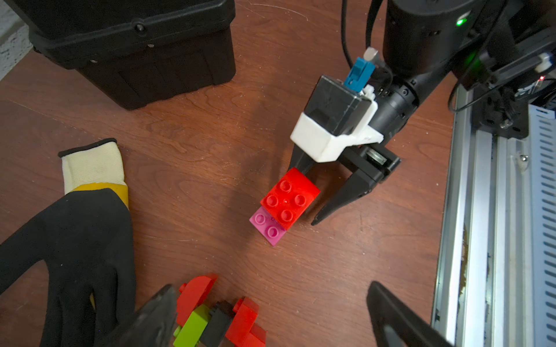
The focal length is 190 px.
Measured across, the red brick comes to 46mm.
